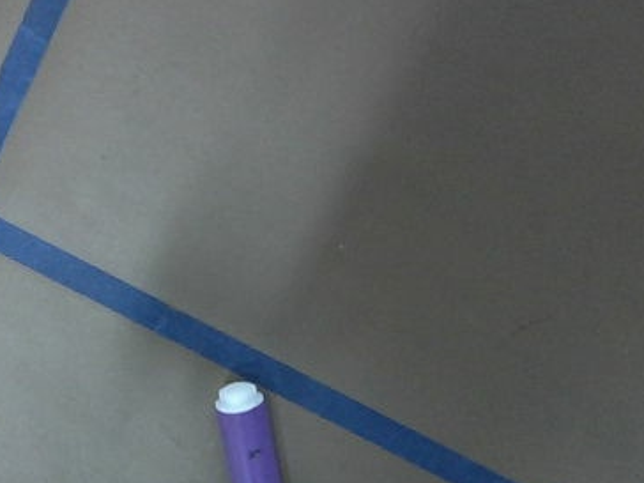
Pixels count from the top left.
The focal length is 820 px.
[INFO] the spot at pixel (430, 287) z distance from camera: 0.256 m
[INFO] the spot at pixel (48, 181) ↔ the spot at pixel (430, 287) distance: 0.121 m
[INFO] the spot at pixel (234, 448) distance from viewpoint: 0.244 m
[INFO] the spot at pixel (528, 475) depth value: 0.266 m
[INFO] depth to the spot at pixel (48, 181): 0.243 m
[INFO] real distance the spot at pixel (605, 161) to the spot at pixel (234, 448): 0.140 m
